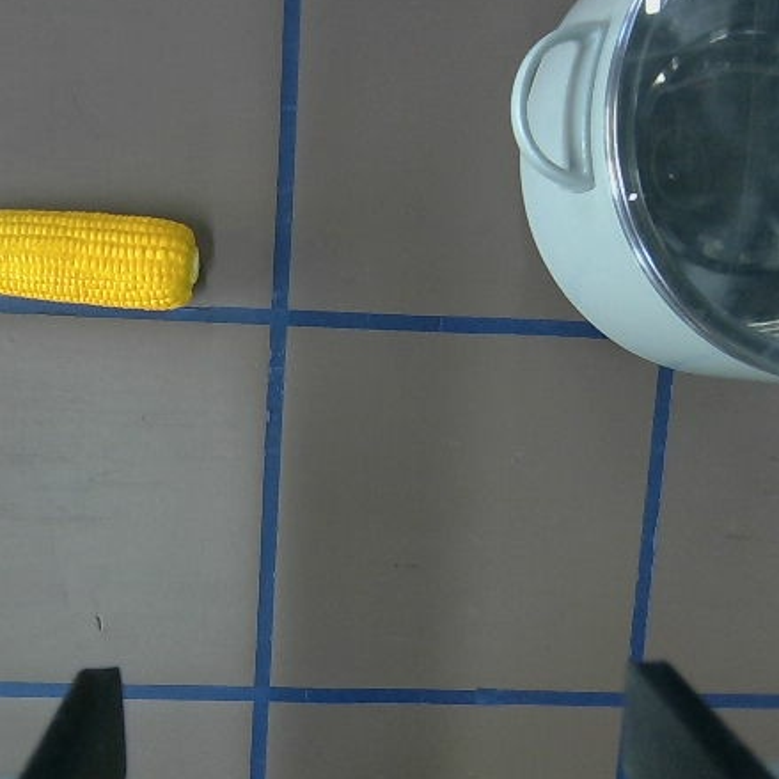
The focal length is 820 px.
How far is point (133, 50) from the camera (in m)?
0.471
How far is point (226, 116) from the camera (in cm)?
47.7
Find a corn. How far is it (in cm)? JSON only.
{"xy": [41, 259], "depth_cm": 43.8}
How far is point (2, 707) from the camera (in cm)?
51.3
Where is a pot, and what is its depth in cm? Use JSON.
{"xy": [584, 226], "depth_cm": 39.2}
